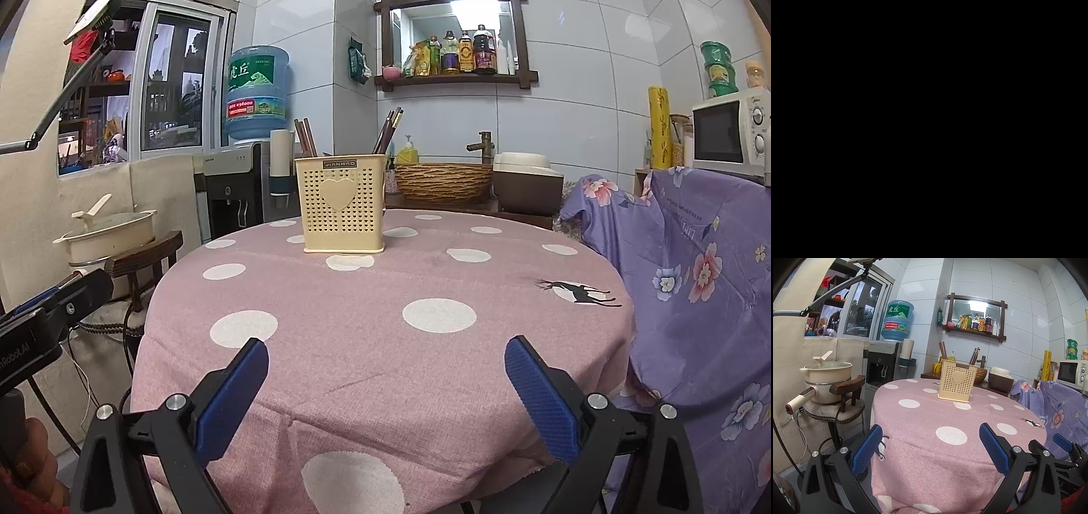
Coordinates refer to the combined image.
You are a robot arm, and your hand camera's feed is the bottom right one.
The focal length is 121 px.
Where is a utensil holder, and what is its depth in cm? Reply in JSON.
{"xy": [957, 382], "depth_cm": 45.8}
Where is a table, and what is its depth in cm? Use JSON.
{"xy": [930, 419], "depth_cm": 30.6}
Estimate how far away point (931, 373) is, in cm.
116.5
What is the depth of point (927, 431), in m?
0.248
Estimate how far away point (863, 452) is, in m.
0.067
